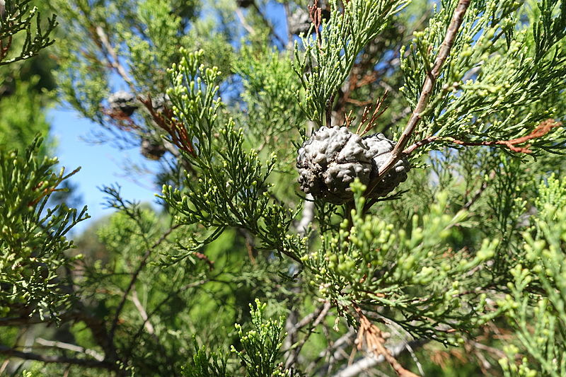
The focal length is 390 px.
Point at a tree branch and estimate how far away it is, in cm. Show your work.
Location: (134, 279)
Edges: (109, 337), (177, 224)
Size in pixels = √((177 − 109)² + (337 − 224)²) = 132 px
Physical size ≈ 6.0 cm
Distance from the camera = focal length × physical size / size in pixels = 390 × 6.0 / 132 = 17.7 cm
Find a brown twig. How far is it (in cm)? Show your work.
Location: (492, 143)
Edges: (402, 153), (562, 124)
Size in pixels = √((562 − 402)² + (153 − 124)²) = 163 px
Physical size ≈ 4.1 cm
Distance from the camera = focal length × physical size / size in pixels = 390 × 4.1 / 163 = 9.8 cm
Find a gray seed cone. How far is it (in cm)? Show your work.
Location: (346, 165)
Edges: (296, 163), (408, 166)
Size in pixels = √((408 − 296)² + (166 − 163)²) = 112 px
Physical size ≈ 3.1 cm
Distance from the camera = focal length × physical size / size in pixels = 390 × 3.1 / 112 = 10.8 cm
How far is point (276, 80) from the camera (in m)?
0.17
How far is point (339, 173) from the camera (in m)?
0.11
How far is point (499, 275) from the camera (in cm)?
14.7
